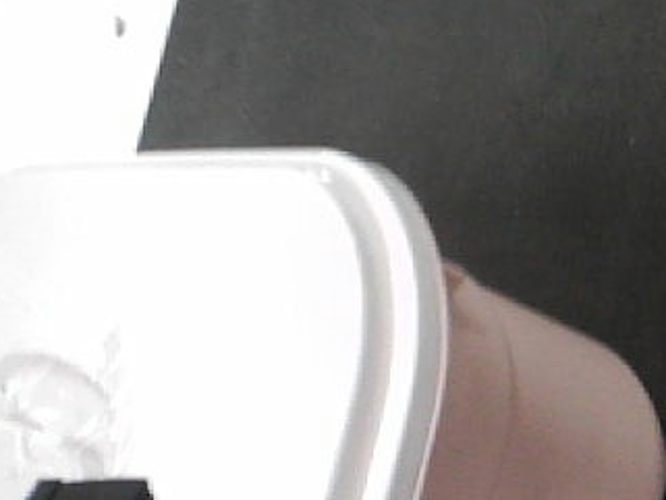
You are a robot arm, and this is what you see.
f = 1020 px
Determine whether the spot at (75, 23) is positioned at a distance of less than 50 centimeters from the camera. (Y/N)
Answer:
N
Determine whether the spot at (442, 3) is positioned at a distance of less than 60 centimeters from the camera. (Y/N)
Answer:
Y
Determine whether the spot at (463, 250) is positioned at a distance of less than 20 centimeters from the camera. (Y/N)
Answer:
N
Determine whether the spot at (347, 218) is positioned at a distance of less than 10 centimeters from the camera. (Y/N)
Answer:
N
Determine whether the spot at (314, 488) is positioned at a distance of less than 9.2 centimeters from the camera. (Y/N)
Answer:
N
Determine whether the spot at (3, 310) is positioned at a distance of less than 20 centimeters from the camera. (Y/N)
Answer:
N
